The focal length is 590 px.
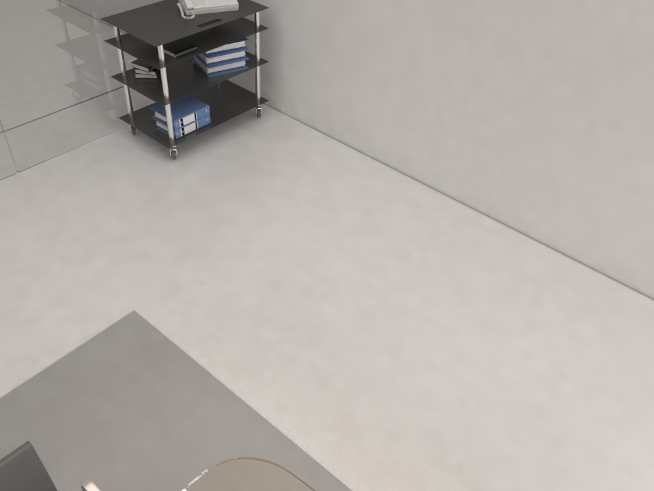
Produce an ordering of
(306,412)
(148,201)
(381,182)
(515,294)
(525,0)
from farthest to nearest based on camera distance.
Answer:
(381,182)
(148,201)
(515,294)
(525,0)
(306,412)

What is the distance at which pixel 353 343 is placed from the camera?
3064mm

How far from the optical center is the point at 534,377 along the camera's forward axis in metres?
2.98

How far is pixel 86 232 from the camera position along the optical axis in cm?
355

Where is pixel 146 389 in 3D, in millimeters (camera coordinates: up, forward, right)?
(-679, 2767, -851)

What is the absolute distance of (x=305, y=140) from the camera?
4.48 meters

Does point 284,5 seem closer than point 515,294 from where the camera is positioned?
No

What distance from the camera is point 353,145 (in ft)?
14.6

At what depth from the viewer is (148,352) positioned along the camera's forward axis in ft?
9.60

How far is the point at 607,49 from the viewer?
2.96 metres

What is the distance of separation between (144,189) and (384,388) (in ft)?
6.91

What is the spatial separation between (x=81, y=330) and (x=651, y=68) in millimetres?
3123

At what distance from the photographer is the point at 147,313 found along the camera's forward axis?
10.2 feet

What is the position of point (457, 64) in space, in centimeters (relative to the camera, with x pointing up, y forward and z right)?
(109, 354, 79)

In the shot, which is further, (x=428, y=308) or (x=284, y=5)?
(x=284, y=5)

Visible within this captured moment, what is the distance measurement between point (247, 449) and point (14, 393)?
3.66 feet

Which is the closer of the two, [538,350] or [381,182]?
[538,350]

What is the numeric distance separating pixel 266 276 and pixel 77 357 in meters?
1.07

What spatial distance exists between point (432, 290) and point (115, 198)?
2.10 metres

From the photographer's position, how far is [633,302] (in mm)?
3433

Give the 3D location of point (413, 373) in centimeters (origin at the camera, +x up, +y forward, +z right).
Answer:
(-64, 295, 43)

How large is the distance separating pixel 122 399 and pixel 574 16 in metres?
2.90

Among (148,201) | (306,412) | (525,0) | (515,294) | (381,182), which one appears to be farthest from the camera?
(381,182)
